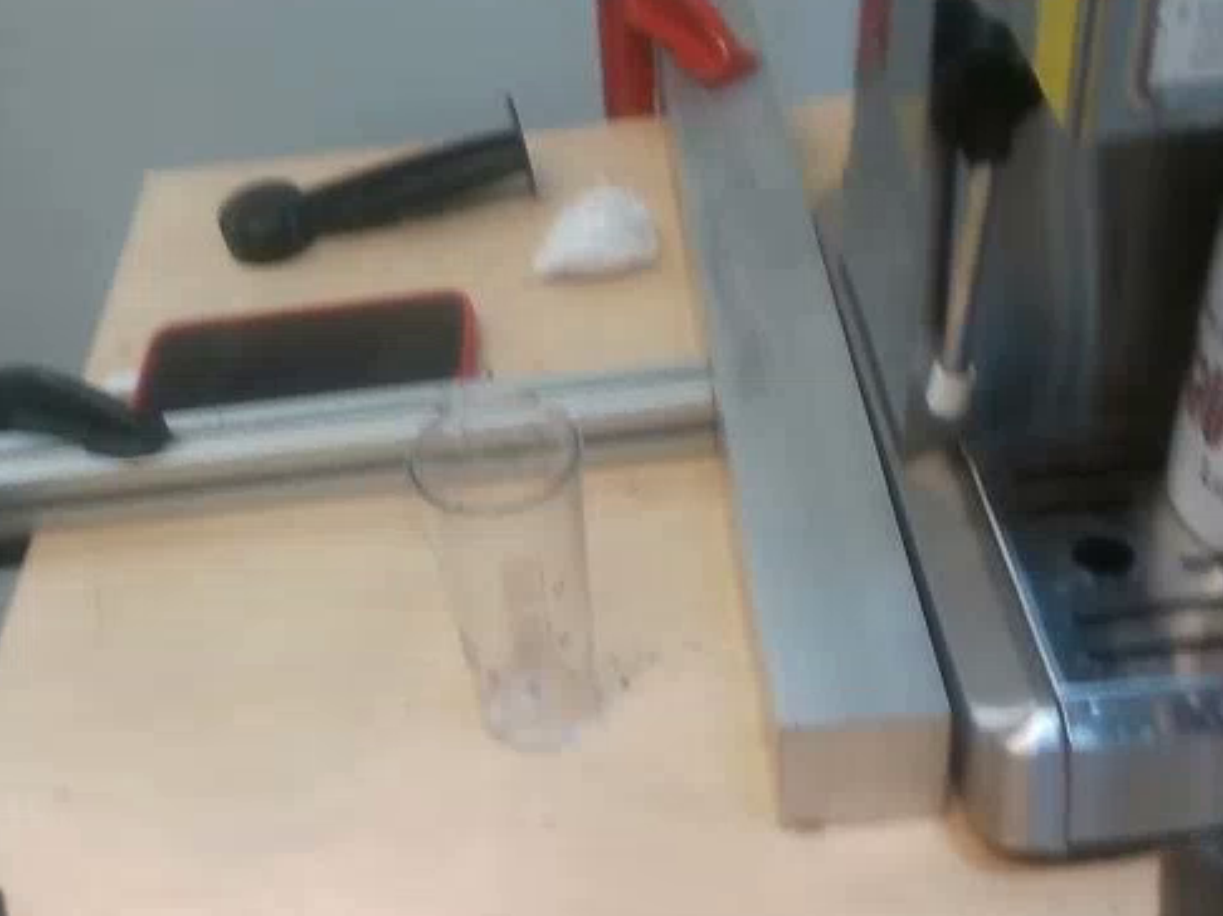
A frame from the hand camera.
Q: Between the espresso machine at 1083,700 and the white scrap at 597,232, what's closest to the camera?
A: The espresso machine.
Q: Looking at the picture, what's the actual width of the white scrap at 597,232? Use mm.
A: Around 52 millimeters.
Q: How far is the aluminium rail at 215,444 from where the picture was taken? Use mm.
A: Around 601 millimeters.
